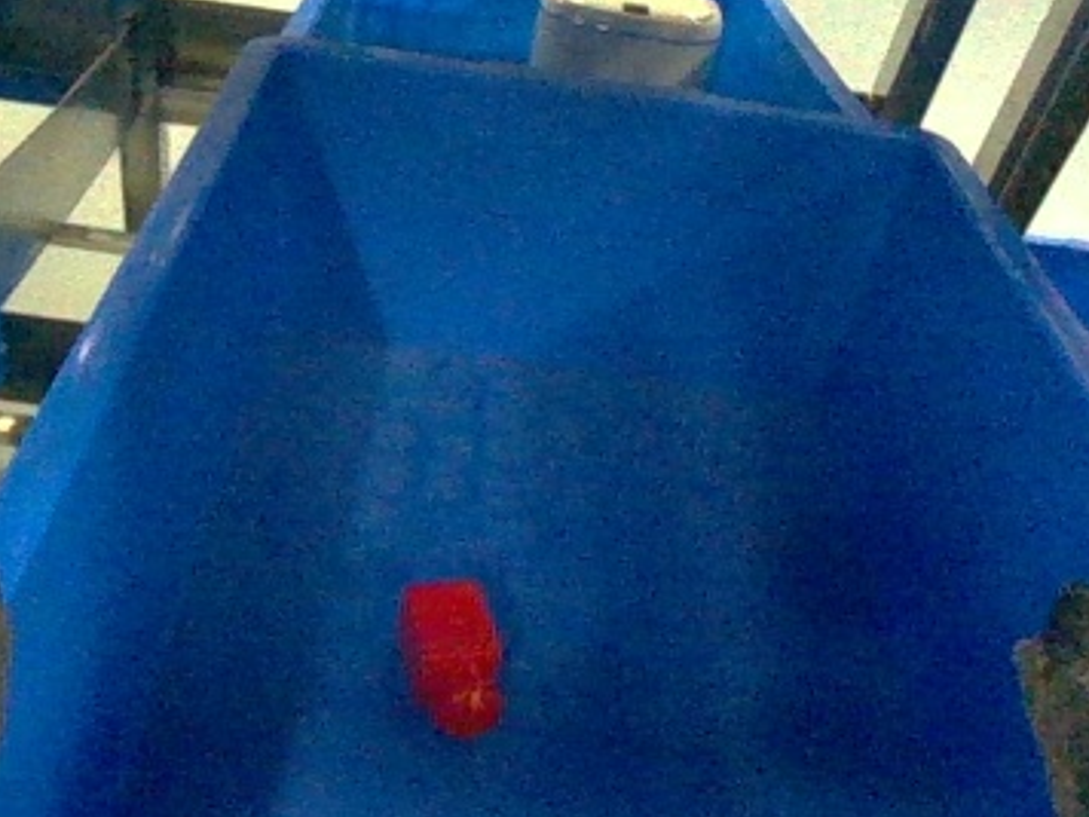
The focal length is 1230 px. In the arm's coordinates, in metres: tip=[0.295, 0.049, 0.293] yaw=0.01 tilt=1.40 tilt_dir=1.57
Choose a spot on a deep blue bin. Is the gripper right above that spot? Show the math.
Deep blue bin: at (172, 200)
Where the gripper would land: below the image
Gap right in the image: about -0.093 m
Gap up in the image: about 0.327 m
Image right, in the arm's axes = (cos(yaw), sin(yaw)) = (cos(0.01), sin(0.01)) = (1.000, 0.010)
Image up, in the arm's axes = (-sin(yaw), cos(yaw)) = (-0.010, 1.000)
Move = gap right * image right + gap up * image up = -0.093 * (1.000, 0.010) + 0.327 * (-0.010, 1.000) = (-0.096, 0.326) m
New position = tip + move = (0.295, 0.049) + (-0.096, 0.326) = (0.199, 0.375) m
Length of the move = sqrt((-0.096)^2 + 0.326^2) = 0.340 m
Lined up (within 0.02 m)? 0.340 >= 0.02, so no
